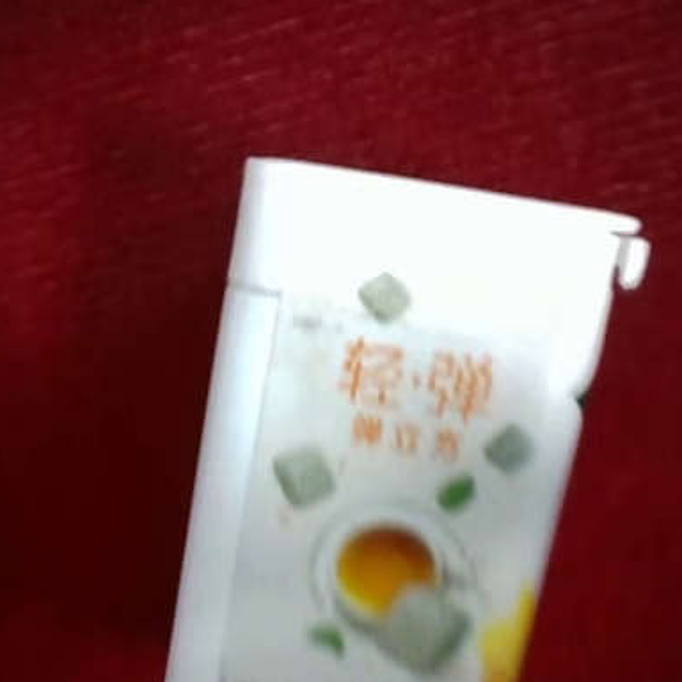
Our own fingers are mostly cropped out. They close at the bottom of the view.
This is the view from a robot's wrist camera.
Is moving up or moving down in the wrist cam view what aims the gripper at the carton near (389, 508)?
up
How far away from the viewer does the carton sit? Use cm.
12.2 centimetres
L/R offset to the carton from the tips? Use cm.
right by 1.0 centimetres
